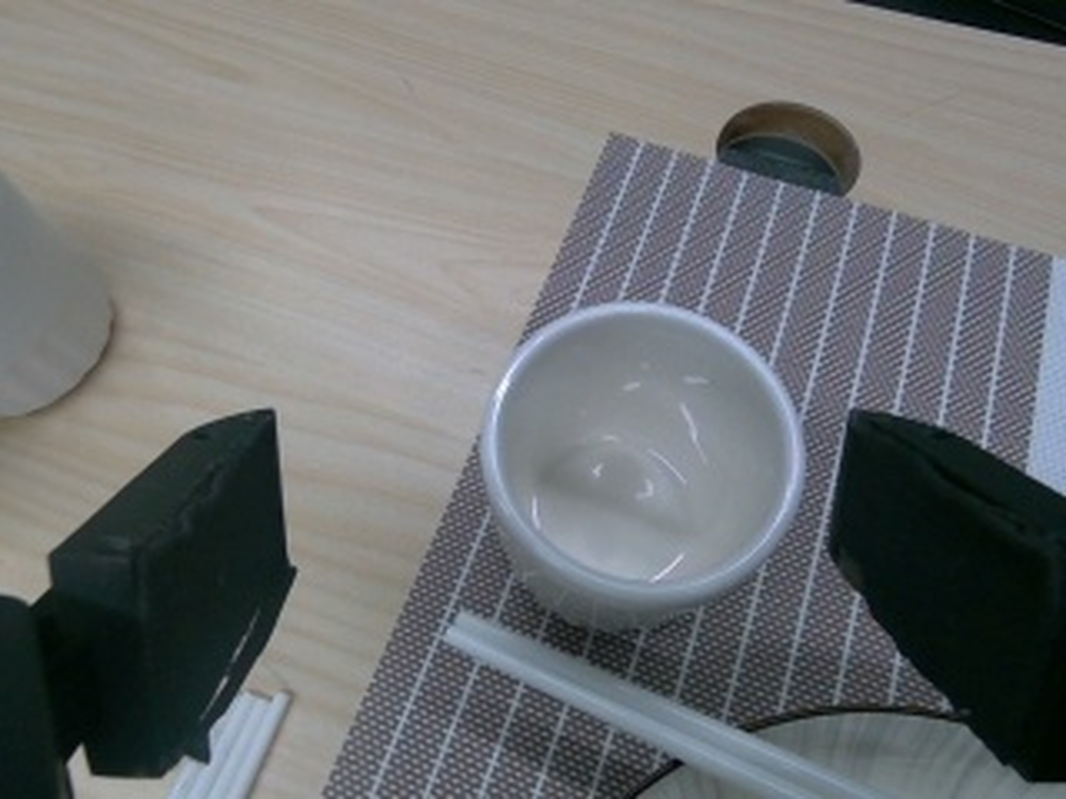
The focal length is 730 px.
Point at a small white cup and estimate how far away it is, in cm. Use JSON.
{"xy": [641, 451], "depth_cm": 21.1}
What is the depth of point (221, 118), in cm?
27.8
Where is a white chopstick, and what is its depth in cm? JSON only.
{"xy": [621, 684], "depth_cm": 15.6}
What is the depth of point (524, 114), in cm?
27.1
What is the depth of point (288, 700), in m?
0.19
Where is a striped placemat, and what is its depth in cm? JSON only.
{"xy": [954, 334], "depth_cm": 22.5}
